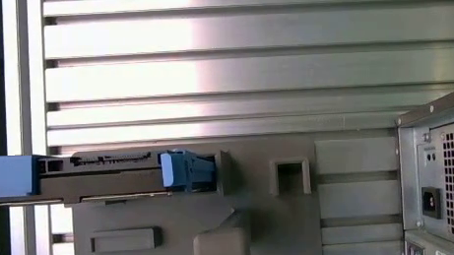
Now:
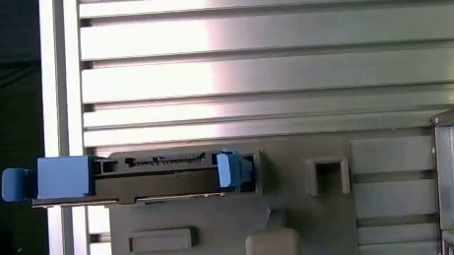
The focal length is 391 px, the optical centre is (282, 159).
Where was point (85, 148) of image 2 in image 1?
[48, 147]
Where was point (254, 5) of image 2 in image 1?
[220, 5]
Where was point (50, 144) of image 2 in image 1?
[13, 143]
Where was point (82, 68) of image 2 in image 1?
[46, 67]
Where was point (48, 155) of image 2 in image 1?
[9, 154]
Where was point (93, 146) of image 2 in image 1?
[56, 145]
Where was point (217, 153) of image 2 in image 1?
[162, 152]
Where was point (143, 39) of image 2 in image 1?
[108, 39]
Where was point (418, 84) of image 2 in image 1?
[382, 85]
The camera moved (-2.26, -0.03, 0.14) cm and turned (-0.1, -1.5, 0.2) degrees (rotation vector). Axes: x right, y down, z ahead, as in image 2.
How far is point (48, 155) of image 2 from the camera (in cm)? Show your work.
In image 1: (9, 154)
Lens distortion: small
With the camera's turn undone = (9, 154) rotated by (0.1, 1.5, -0.2) degrees = (24, 154)
Shift in x = 24 - 48 = -24 px
Pixels from centre = 24 - 282 = -258 px
Depth = (focal length * move right - pixels from centre * move ahead) / shift = (391 * (-2.26) - (-258) * 0.14) / (-24) = (-883.66 - (-36.12)) / (-24) = -847.54 / (-24) = 35.3 cm
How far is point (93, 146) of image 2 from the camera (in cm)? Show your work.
In image 1: (56, 145)
Lens distortion: small
With the camera's turn undone = (56, 145) rotated by (0.1, 1.5, -0.2) degrees = (69, 145)
Shift in x = 69 - 93 = -24 px
Pixels from centre = 69 - 282 = -213 px
Depth = (focal length * move right - pixels from centre * move ahead) / shift = (391 * (-2.26) - (-213) * 0.14) / (-24) = (-883.66 - (-29.82)) / (-24) = -853.84 / (-24) = 35.6 cm
